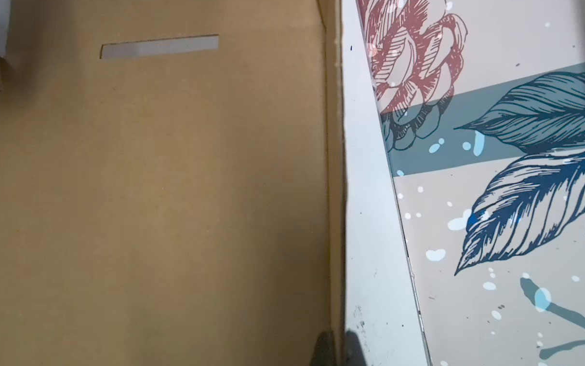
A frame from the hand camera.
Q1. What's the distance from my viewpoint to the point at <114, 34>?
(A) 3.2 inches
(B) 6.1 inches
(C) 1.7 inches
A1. (B)

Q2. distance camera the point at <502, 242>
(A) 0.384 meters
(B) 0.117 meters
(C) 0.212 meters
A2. (A)

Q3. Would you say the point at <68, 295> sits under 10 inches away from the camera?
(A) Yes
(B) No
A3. (A)

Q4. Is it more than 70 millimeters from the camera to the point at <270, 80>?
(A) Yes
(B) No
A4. (A)

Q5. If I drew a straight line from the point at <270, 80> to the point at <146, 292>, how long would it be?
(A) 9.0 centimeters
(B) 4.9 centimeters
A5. (A)

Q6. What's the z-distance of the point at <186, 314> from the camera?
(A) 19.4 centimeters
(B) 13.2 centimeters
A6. (B)

